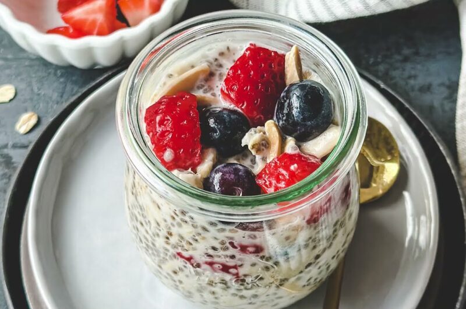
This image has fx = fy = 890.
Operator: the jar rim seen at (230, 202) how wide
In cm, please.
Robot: Approx. 7.6 cm
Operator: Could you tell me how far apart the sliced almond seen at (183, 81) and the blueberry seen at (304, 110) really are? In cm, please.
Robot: Approx. 4.5 cm
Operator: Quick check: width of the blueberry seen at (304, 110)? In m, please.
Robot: Approx. 0.018 m
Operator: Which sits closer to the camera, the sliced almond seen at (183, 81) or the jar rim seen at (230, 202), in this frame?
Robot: The jar rim
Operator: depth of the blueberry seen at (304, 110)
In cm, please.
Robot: Approx. 27.4 cm
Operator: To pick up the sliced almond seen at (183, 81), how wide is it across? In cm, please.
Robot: Approx. 0.6 cm
